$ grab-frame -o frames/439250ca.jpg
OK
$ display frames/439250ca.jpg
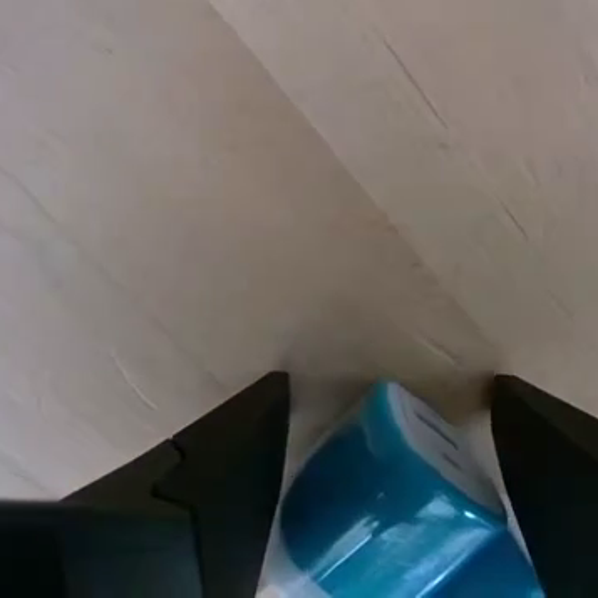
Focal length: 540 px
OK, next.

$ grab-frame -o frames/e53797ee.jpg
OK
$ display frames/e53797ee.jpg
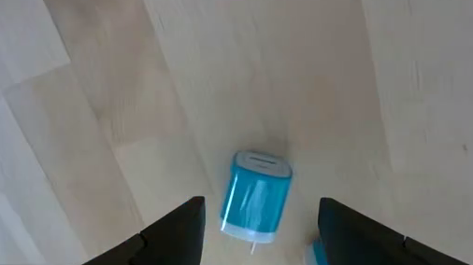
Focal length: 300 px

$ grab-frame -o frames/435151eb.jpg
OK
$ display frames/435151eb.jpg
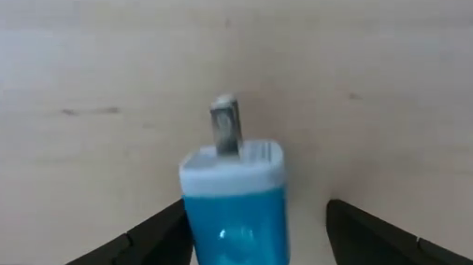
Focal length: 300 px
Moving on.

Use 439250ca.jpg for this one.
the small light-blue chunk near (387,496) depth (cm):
9
